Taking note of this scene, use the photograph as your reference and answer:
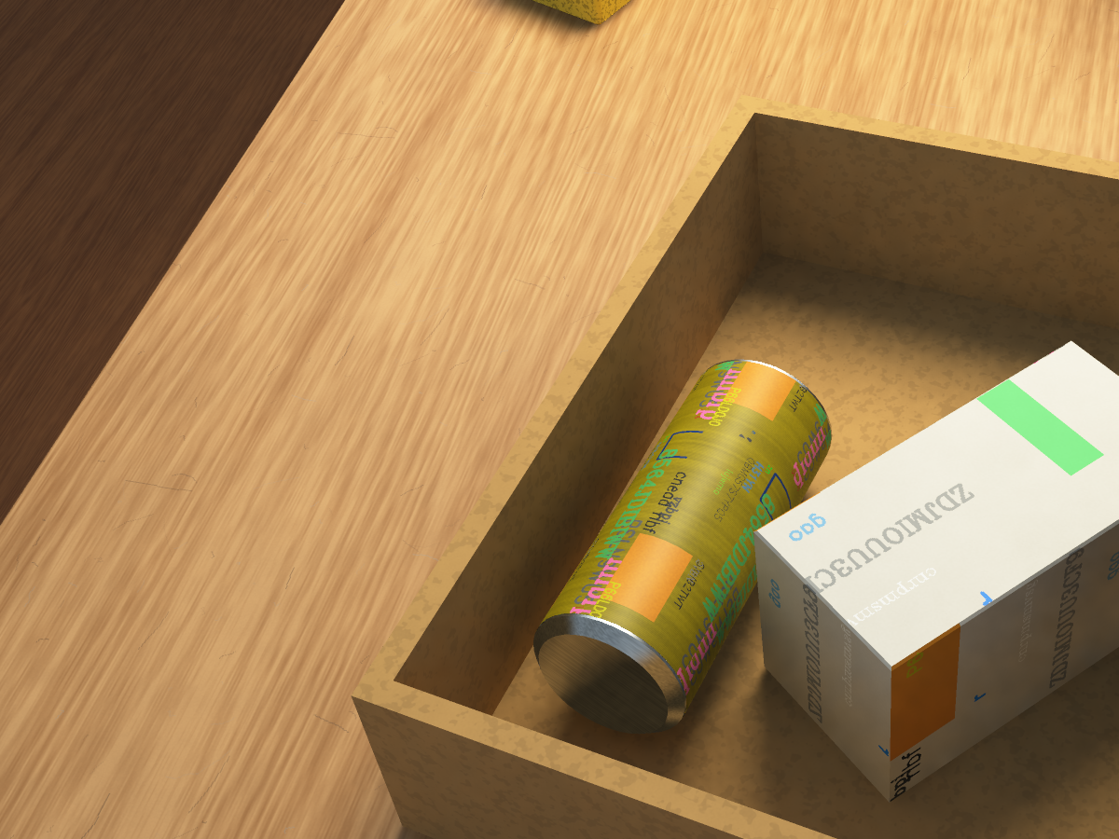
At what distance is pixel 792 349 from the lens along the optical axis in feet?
2.188

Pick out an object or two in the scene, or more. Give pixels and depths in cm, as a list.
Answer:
- box (952, 573): 49.3 cm

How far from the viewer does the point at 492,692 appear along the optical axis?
564 millimetres

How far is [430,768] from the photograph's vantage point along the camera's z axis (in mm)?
505

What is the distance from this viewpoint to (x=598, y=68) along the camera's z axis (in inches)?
32.20

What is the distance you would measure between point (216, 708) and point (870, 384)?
270 mm

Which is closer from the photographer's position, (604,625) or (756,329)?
(604,625)

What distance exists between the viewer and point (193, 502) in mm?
657

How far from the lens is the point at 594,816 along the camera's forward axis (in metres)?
0.477

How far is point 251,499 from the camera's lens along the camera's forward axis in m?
0.655

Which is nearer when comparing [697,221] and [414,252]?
[697,221]

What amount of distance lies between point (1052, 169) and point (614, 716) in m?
0.256

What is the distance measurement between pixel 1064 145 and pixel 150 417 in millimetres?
405

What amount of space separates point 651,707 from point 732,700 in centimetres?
4.6

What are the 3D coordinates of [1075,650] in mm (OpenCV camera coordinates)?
(163, 73, 535)

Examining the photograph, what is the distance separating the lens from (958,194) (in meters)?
0.639

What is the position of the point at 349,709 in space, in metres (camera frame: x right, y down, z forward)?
(-0.072, 0.100, 0.581)

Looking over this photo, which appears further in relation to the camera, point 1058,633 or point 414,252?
point 414,252
